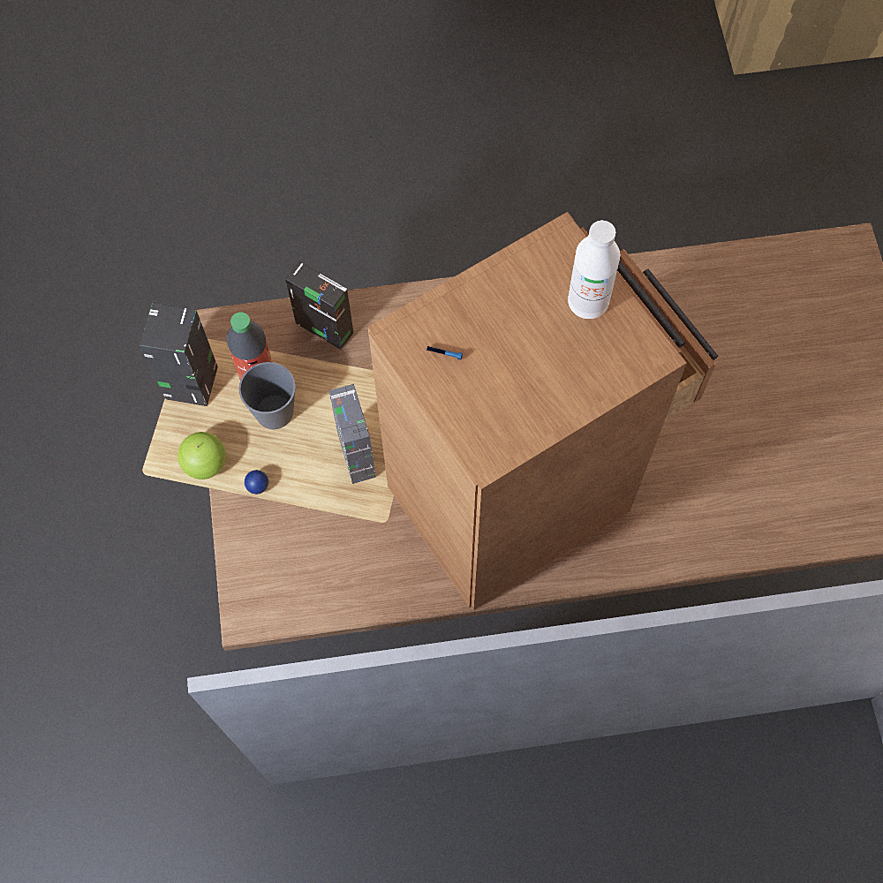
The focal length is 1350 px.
The distance from the camera to the cup seen at [268, 394] comes out to 2.26 m.
The distance from the camera to point [211, 377] comes out to 2.26 m.
The distance from the camera to the bottle seen at [594, 271] comes out to 1.58 m.
